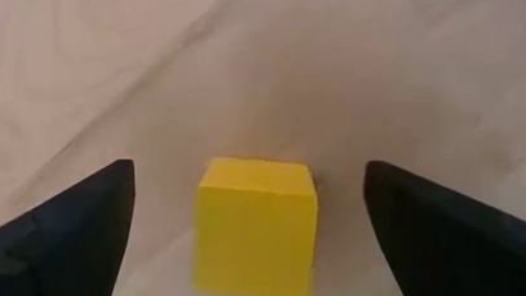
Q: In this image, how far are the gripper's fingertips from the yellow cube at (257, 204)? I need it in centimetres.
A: 1.2
